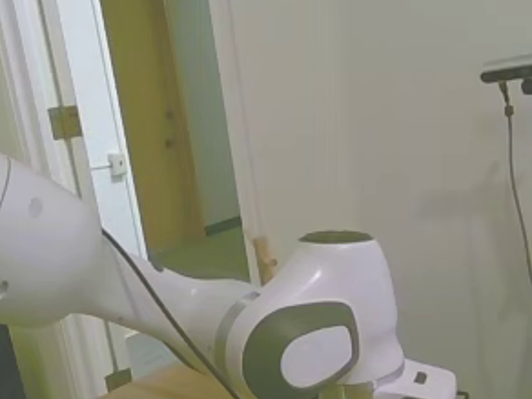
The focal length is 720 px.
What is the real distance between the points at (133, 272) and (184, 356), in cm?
9.9
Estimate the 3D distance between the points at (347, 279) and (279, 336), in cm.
8.5
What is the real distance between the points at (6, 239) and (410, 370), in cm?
38.7
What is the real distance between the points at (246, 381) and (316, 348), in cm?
6.2
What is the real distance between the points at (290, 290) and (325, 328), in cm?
4.4
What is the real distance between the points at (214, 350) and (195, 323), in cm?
4.3
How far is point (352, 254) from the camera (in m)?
0.613
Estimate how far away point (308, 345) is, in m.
0.577
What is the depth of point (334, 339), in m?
0.589
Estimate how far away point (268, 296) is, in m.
0.595
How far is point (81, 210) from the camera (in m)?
0.484
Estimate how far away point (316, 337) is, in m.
0.580
